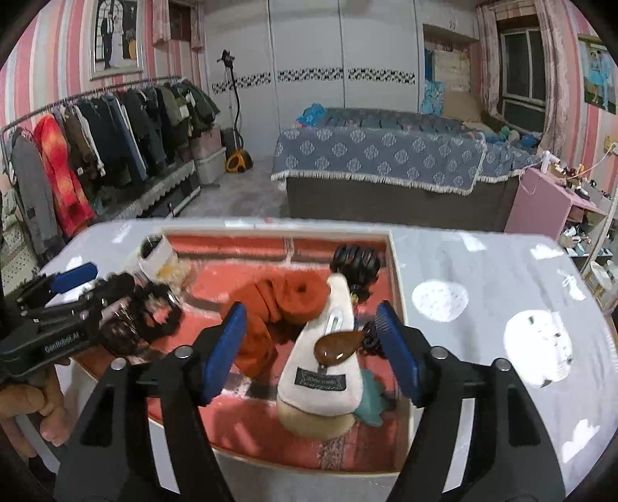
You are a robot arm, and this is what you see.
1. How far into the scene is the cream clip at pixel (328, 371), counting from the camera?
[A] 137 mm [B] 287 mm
A
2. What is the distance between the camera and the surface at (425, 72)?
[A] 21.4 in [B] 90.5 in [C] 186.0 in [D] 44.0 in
B
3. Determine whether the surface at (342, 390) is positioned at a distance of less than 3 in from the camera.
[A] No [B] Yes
A
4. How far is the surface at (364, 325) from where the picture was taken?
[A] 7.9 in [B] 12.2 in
A
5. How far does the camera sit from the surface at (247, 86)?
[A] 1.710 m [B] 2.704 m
B
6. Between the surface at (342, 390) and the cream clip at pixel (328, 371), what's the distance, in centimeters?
1.8 cm
